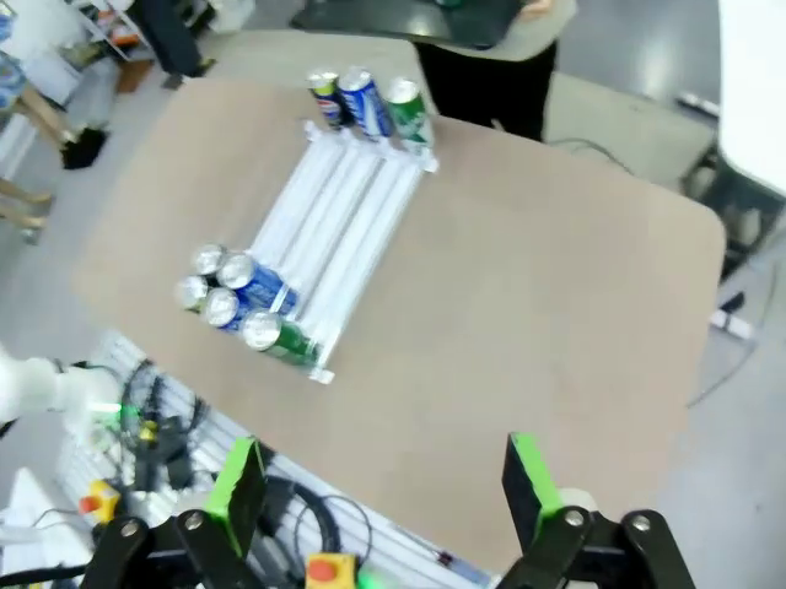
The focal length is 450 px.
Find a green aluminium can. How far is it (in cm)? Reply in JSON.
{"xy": [405, 98], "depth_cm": 57.6}
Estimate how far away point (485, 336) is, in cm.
58.7
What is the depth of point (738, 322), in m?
1.237
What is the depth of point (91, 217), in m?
2.216
